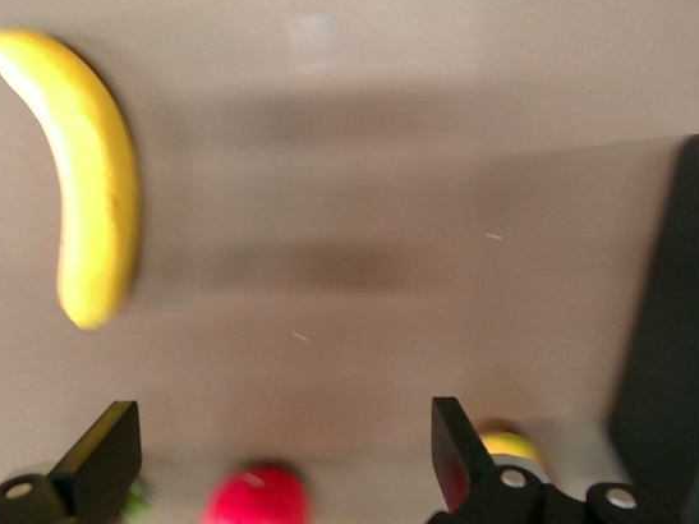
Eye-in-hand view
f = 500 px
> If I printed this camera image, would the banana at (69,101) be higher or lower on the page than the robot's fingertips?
higher
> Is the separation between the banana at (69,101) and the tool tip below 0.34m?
yes
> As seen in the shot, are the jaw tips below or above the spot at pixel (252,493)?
above
